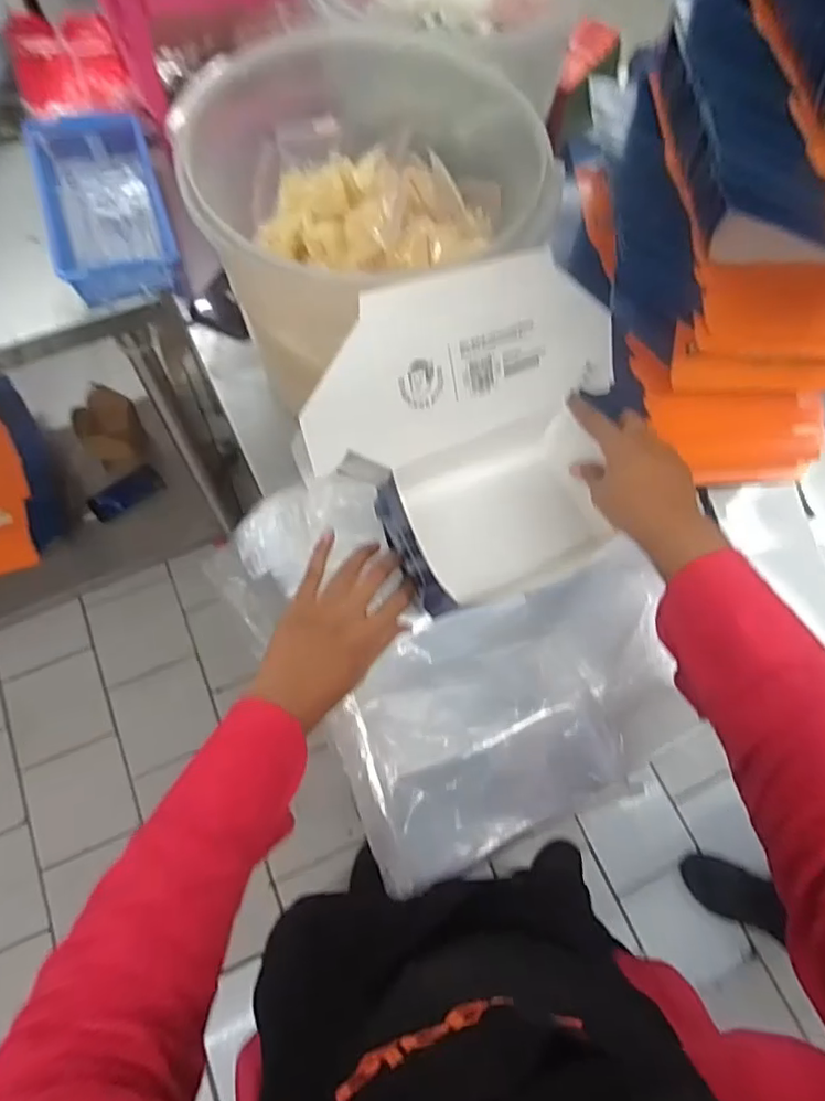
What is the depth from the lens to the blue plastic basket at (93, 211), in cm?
77.9
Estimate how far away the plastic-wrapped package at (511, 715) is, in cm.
56.1
